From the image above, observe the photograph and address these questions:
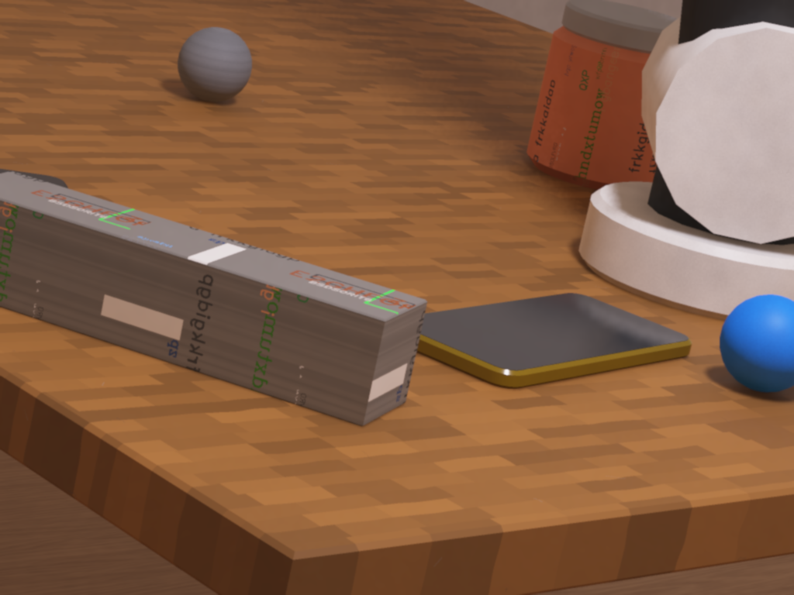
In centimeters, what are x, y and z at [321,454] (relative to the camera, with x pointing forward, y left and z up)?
(97.9, 2.8, -5.8)

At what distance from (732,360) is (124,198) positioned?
1.013 feet

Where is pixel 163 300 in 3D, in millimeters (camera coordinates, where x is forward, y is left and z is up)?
(1042, 91, -1)

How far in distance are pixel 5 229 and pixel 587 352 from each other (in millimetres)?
261

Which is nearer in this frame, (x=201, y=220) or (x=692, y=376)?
(x=692, y=376)

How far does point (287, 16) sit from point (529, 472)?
2.960 ft

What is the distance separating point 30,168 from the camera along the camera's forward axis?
4.264 ft

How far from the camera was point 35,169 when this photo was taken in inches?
51.18

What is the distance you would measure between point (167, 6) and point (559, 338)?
70.8 cm

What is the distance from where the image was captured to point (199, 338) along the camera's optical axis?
103.9cm

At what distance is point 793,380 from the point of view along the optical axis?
3.837ft

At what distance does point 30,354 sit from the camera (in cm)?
102.2

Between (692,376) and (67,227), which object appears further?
(692,376)

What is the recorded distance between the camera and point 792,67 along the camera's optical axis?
1268 millimetres

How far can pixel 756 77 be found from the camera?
1.27m

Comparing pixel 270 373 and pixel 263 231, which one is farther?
pixel 263 231

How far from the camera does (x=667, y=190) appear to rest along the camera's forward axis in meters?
1.32

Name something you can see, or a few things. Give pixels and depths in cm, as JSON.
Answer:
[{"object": "ball", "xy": [215, 64], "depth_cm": 151.1}, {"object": "phone", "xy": [545, 340], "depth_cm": 116.0}]
